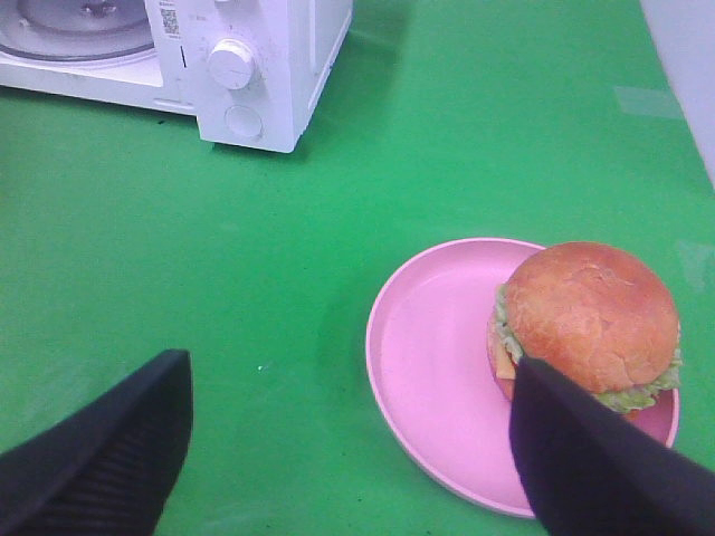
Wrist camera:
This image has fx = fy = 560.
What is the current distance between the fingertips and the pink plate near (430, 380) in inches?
Approximately 10.6 in
